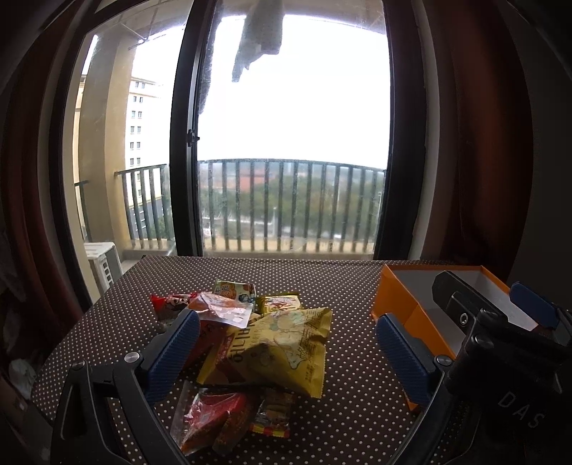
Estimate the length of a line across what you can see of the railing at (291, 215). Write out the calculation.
Actual size ≈ 34.8 cm
Edges: (291, 251), (292, 160)
Size in pixels = √((292 − 291)² + (251 − 160)²) = 91 px
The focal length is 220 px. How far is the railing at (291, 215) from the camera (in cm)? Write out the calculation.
Depth = focal length × actual size / size in pixels = 220 × 34.8 / 91 = 84.1 cm
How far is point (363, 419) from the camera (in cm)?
21.6
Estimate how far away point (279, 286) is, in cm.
51.7
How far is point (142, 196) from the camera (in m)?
1.927
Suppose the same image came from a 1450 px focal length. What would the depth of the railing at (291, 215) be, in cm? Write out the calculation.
Depth = focal length × actual size / size in pixels = 1450 × 34.8 / 91 = 554.5 cm
